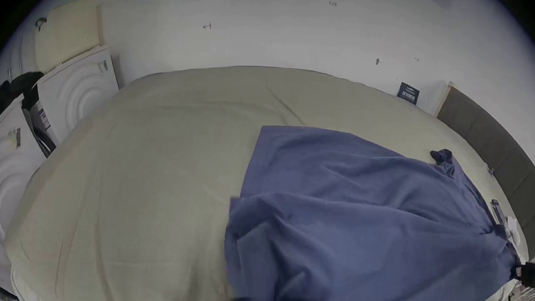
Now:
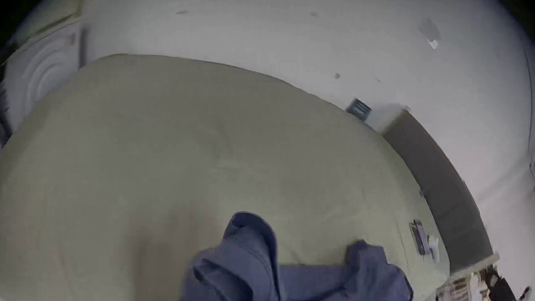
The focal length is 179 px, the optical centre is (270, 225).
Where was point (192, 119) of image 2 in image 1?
[257, 102]
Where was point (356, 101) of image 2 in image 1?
[403, 85]
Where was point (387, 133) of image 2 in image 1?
[440, 114]
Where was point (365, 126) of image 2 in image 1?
[420, 109]
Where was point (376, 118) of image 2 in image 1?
[426, 100]
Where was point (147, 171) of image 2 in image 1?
[217, 145]
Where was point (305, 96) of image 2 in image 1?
[356, 85]
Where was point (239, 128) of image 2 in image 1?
[310, 107]
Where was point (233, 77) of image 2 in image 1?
[282, 73]
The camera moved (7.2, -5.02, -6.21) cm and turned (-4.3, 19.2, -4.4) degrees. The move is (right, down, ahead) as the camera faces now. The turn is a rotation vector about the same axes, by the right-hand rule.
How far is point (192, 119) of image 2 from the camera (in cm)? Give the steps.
Same point in image 1: (257, 102)
Lens distortion: too large to triangulate
Depth: about 35.4 cm
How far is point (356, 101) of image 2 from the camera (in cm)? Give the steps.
Same point in image 1: (403, 85)
Lens distortion: too large to triangulate
Depth: about 96.3 cm
